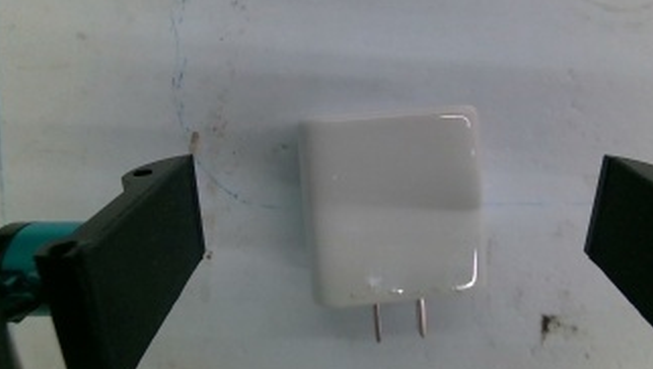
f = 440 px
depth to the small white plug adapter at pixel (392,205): 109 millimetres
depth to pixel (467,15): 131 millimetres
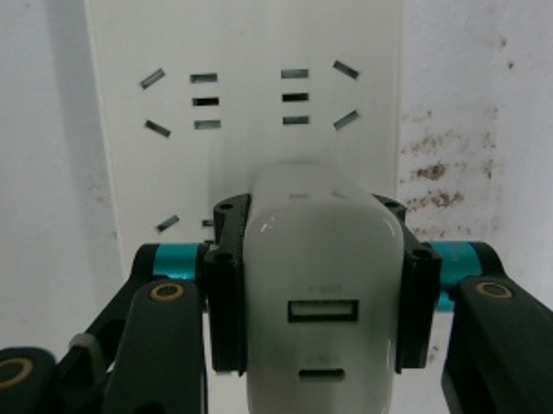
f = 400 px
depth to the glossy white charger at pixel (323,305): 76 millimetres
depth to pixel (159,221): 118 millimetres
